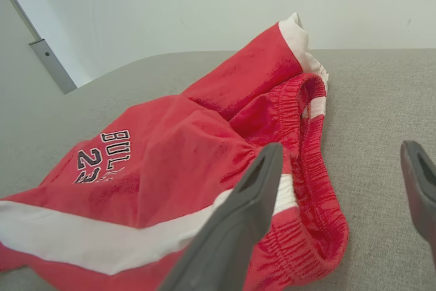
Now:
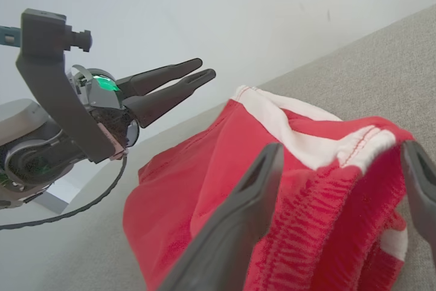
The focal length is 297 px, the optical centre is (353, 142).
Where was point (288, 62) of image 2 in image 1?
[356, 43]
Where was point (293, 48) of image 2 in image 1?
[366, 34]
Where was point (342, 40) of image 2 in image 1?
[411, 46]
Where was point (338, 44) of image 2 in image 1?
[406, 48]
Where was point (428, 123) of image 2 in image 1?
out of view
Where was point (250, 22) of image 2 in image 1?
out of view
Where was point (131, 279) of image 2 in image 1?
hidden
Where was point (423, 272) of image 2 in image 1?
out of view
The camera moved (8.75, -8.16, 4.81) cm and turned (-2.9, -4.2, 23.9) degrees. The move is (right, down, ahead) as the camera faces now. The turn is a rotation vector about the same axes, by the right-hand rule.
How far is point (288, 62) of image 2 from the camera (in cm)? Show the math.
Same point in image 1: (356, 43)
Lens distortion: small
Without the rotation = (356, 43) rotated by (2.9, 4.2, -23.9) degrees = (333, 30)
Disparity in x = 333 − 288 = 45 px
Pixels from centre = 333 − 353 = -20 px
Depth = (focal length × move right − pixels from centre × move ahead) / disparity = (297 × 8.75 − (-20) × 4.81) / 45 = (2598.75 − (-96.2)) / 45 = 2694.95 / 45 = 59.9 cm
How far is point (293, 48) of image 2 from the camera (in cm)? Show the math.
Same point in image 1: (366, 34)
Lens distortion: small
Without the rotation = (366, 34) rotated by (2.9, 4.2, -23.9) degrees = (339, 17)
Disparity in x = 339 − 293 = 46 px
Pixels from centre = 339 − 353 = -14 px
Depth = (focal length × move right − pixels from centre × move ahead) / disparity = (297 × 8.75 − (-14) × 4.81) / 46 = (2598.75 − (-67.34)) / 46 = 2666.09 / 46 = 58.0 cm
